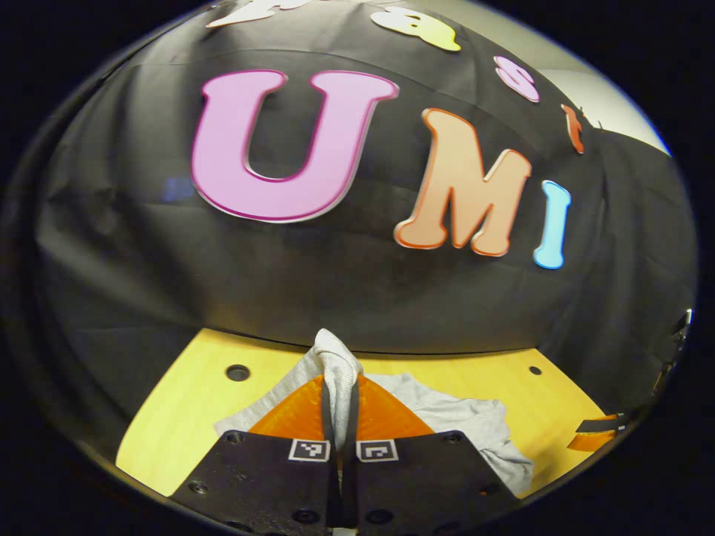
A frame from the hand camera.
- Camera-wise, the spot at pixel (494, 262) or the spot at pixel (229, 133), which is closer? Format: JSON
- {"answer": "spot at pixel (229, 133)"}
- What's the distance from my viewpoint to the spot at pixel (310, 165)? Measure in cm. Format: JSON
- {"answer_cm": 34.0}
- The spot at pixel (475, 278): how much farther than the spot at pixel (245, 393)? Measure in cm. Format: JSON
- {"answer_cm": 18.5}
